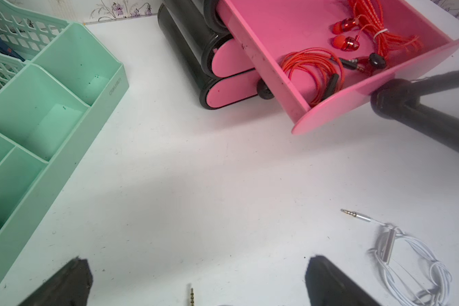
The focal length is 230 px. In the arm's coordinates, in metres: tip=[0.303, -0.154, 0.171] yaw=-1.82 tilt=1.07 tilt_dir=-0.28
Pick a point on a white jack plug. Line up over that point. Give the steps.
White jack plug: at (191, 301)
Going straight down, the gripper lands at: (191, 289)
Gap right in the image ≈ 0.000 m
Gap up in the image ≈ -0.008 m
Image right, in the arm's axes = (cos(yaw), sin(yaw)) = (cos(-1.82), sin(-1.82)) = (-0.247, -0.969)
Image up, in the arm's axes = (-sin(yaw), cos(yaw)) = (0.969, -0.247)
Move = gap right × image right + gap up × image up = 0.000 × (-0.247, -0.969) + (-0.008) × (0.969, -0.247) = (-0.008, 0.002) m
Target = tip + move = (0.303, -0.154) + (-0.008, 0.002) = (0.295, -0.152) m
Length of the move = √((-0.008)² + 0.002²) = 0.008 m
Lined up already (within 0.02 m)? 0.008 < 0.02, so yes
